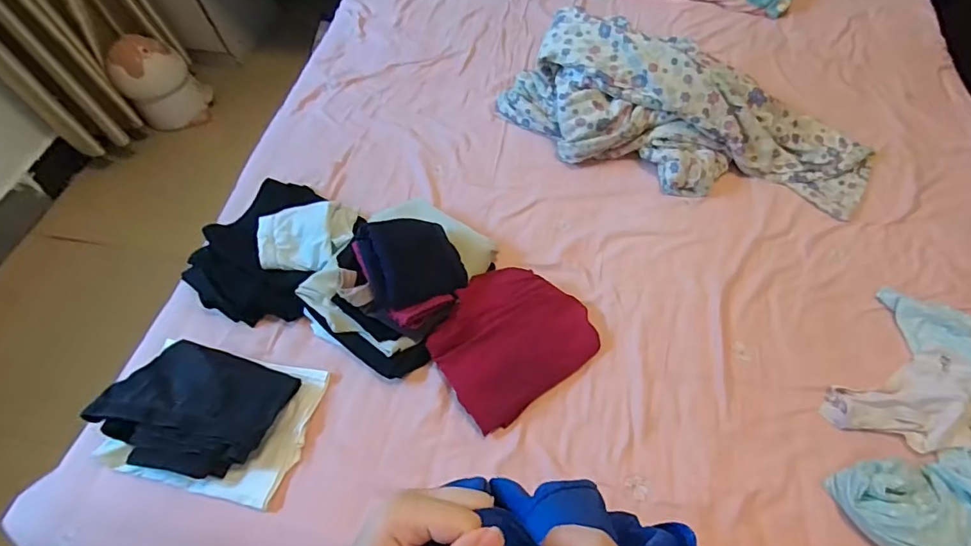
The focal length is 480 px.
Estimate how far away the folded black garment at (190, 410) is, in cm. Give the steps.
Endpoints: (81, 416), (300, 381)
True size ~ 35.8 cm
Size in the image = sqrt((300 - 81)**2 + (416 - 381)**2) = 222 px
Distance = focal length * true size / size in the image = 480 * 35.8 / 222 = 77.4 cm
